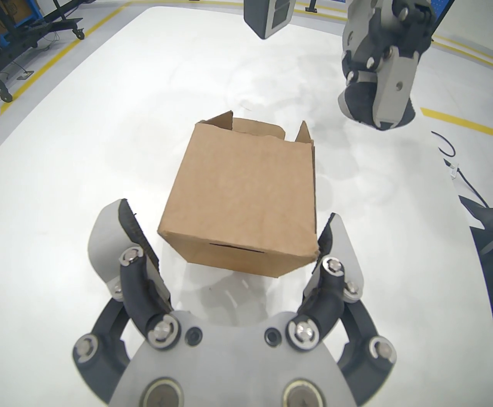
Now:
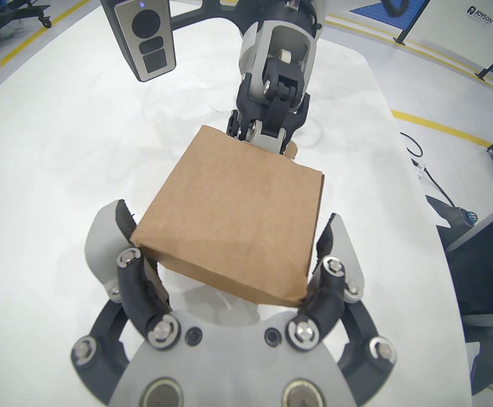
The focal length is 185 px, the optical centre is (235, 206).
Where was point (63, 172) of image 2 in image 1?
[119, 165]
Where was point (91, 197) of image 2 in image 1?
[143, 185]
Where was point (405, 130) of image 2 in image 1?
[437, 128]
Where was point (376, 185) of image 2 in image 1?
[404, 179]
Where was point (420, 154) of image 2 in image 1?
[452, 154]
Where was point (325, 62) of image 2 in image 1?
hidden
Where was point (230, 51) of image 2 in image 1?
[258, 56]
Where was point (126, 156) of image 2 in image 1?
[171, 151]
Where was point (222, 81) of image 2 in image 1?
[252, 84]
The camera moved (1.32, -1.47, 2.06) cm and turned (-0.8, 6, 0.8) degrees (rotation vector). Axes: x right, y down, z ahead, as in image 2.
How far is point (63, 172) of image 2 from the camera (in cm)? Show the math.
In image 1: (119, 165)
Lens distortion: too large to triangulate
Estimated depth ≈ 16.9 cm
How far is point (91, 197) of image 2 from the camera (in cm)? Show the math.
In image 1: (143, 185)
Lens distortion: too large to triangulate
Estimated depth ≈ 16.3 cm
